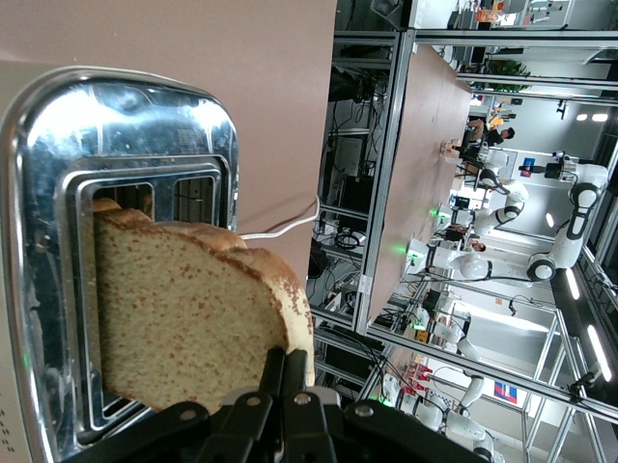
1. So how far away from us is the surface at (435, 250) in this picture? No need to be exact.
2.08m, roughly.
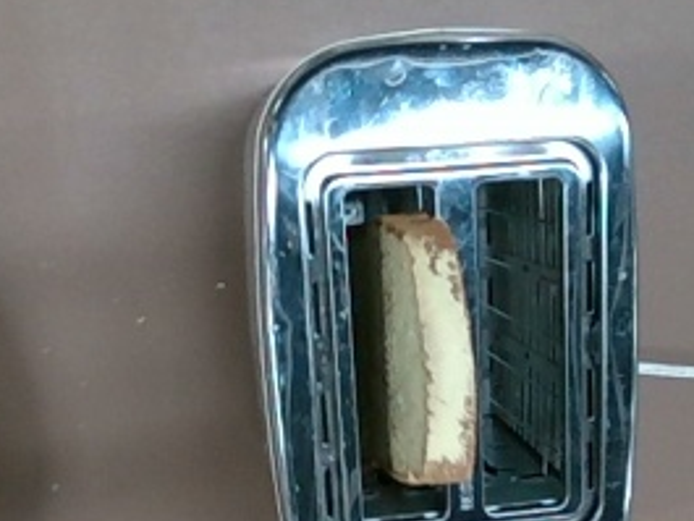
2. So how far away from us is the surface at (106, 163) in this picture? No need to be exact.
0.56m, roughly.
